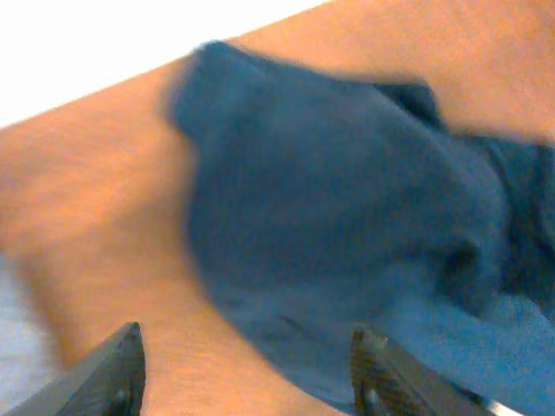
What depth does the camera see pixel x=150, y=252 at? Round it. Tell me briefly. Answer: 0.32 m, roughly.
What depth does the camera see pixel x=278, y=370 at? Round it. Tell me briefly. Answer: 0.30 m, roughly.
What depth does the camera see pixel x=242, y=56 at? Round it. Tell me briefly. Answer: 0.36 m, roughly.
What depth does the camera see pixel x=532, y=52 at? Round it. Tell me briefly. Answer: 0.39 m, roughly.
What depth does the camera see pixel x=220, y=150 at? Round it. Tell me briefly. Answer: 0.33 m, roughly.
